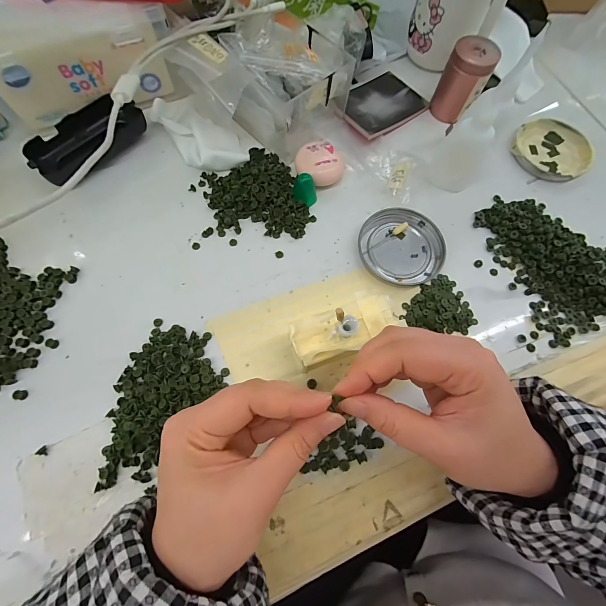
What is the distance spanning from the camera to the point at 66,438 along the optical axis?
0.24 m

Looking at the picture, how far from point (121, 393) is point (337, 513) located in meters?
0.18

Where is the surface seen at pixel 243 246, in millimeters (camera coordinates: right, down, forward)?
(-55, -53, 298)

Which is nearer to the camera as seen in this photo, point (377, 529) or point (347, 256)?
point (377, 529)

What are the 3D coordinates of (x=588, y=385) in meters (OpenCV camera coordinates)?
(0.233, 0.068, 0.260)

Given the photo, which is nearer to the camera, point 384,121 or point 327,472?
point 327,472

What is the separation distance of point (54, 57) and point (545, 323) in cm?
49.5

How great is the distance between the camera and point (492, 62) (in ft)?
1.00

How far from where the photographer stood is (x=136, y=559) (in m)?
0.14

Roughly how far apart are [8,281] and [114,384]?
0.14 meters

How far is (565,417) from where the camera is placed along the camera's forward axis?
0.18 m

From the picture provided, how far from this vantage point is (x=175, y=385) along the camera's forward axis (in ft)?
0.79

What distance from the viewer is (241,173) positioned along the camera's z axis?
1.034 feet

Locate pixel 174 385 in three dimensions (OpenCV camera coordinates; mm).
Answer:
(-98, 62, 242)

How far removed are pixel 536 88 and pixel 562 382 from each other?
0.35m

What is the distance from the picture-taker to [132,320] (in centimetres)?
26.9

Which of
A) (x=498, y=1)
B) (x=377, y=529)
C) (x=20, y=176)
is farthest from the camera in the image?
(x=20, y=176)

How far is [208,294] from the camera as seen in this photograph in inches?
11.13

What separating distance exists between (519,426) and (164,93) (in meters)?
0.43

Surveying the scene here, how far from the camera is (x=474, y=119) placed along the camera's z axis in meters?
0.27

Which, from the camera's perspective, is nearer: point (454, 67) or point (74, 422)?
point (74, 422)

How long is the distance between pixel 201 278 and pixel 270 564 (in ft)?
0.73

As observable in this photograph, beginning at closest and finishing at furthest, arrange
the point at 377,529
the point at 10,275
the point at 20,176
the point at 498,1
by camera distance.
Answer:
the point at 377,529 < the point at 10,275 < the point at 498,1 < the point at 20,176
